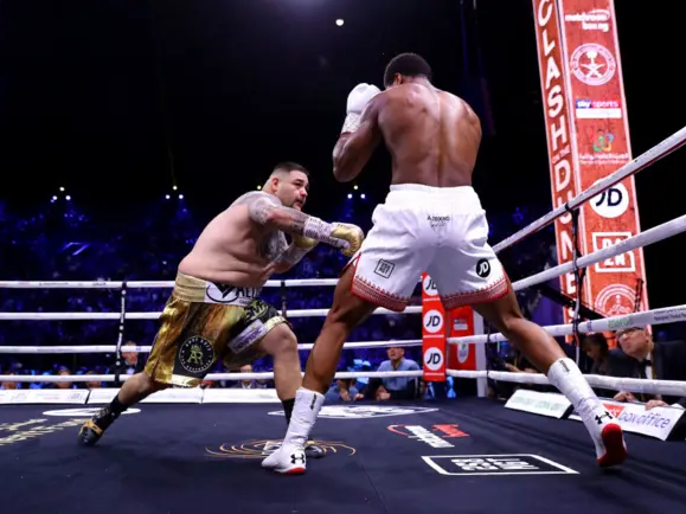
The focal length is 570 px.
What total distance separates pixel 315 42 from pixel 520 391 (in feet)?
21.9

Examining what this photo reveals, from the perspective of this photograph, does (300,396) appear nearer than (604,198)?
Yes

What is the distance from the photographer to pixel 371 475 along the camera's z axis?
147cm

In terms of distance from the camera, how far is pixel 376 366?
10364 millimetres

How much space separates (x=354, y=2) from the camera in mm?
7225

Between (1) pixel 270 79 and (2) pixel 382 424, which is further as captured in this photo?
(1) pixel 270 79

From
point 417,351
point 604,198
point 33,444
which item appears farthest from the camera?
point 417,351

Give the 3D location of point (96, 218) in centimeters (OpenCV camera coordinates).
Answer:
(-541, -84, 1261)

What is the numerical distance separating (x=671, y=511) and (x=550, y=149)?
4.80 meters

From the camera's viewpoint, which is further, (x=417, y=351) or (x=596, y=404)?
(x=417, y=351)

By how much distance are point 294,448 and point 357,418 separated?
133cm

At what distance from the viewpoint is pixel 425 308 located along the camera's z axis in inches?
163

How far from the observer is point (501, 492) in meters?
1.25

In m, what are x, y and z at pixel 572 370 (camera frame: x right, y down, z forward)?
(0.66, 0.33, 1.63)

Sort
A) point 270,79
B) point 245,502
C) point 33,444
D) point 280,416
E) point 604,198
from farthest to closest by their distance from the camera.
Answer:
point 270,79 → point 604,198 → point 280,416 → point 33,444 → point 245,502

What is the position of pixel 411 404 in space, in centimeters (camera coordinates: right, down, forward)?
(44, 94, 364)

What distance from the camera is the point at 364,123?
5.74ft

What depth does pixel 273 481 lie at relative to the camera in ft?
4.66

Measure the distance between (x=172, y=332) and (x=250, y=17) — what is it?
655cm

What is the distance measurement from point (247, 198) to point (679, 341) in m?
1.96

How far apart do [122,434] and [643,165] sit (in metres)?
2.25

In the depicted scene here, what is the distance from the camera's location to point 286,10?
24.5ft

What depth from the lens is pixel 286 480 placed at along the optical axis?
1.43 metres
